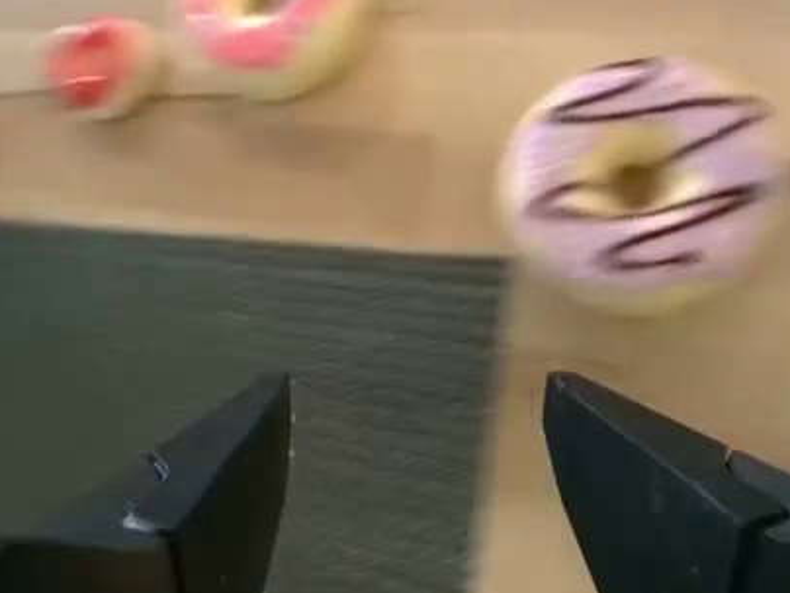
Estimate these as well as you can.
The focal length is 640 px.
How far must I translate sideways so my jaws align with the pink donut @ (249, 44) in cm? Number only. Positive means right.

-5.8

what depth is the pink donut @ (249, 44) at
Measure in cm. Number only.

24.7

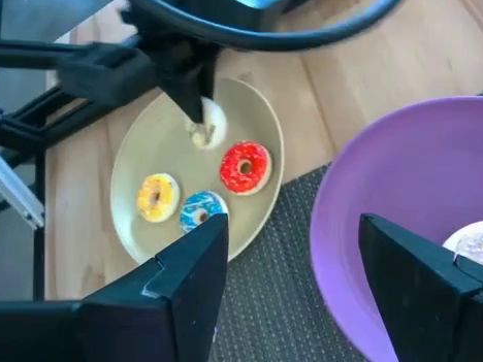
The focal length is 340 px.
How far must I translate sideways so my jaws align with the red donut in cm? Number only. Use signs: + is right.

-3.2

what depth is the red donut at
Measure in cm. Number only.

31.0

